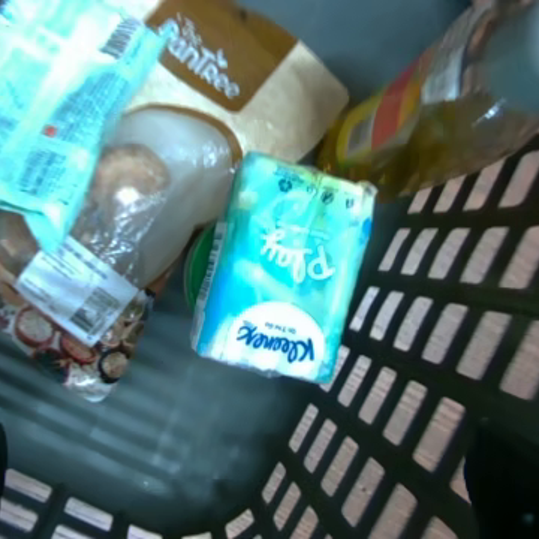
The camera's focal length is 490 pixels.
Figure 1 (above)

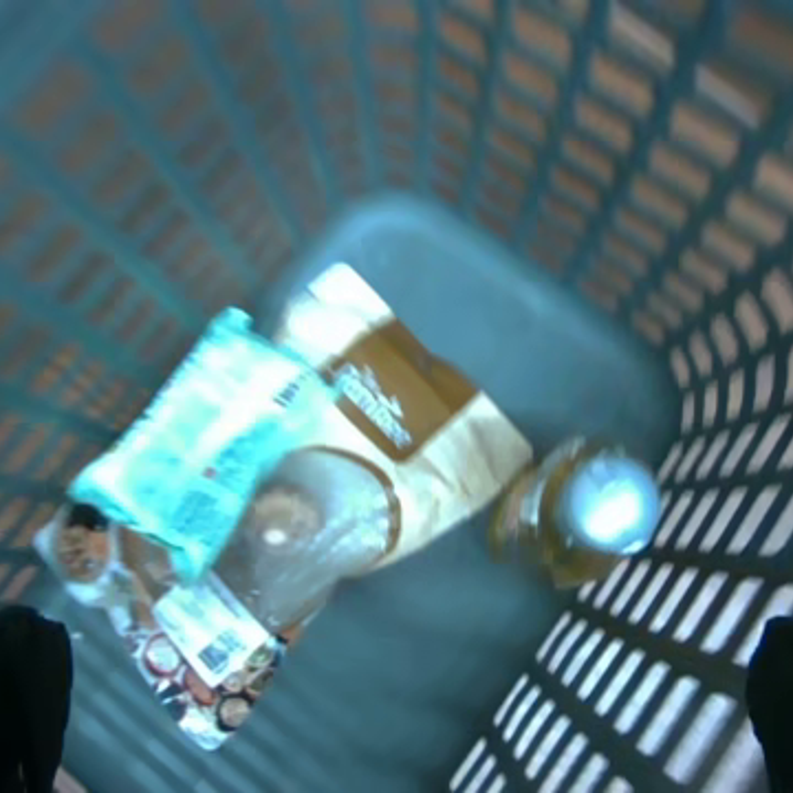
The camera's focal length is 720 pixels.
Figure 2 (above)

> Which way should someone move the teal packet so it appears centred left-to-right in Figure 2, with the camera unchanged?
right
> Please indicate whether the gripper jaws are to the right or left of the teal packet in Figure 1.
right
